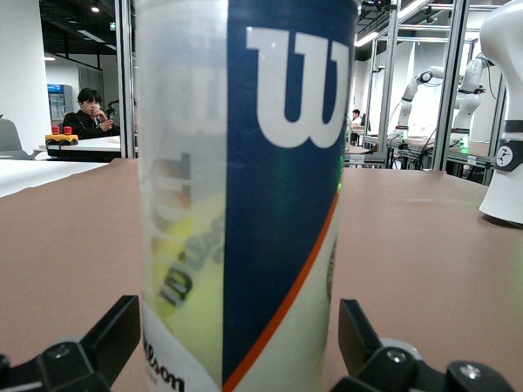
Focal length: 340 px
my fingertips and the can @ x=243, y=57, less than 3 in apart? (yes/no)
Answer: no
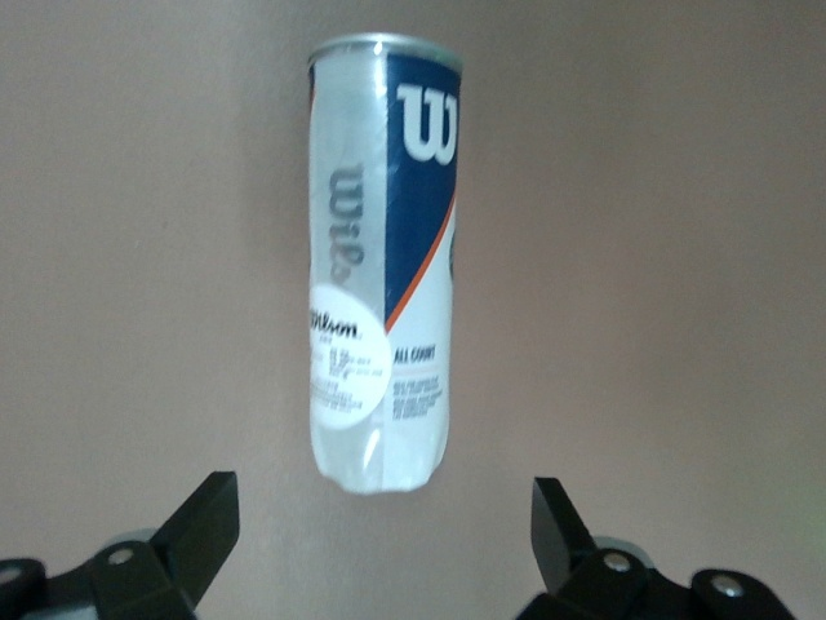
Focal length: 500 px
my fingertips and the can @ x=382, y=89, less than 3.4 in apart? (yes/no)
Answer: no
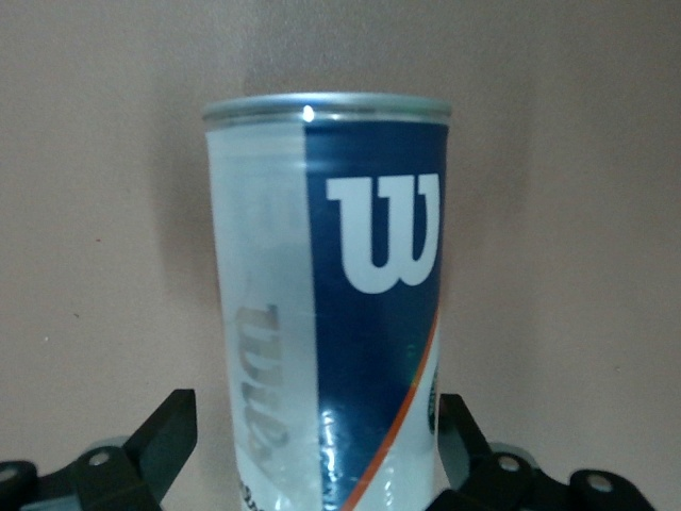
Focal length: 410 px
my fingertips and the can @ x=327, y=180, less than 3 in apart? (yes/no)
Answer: no
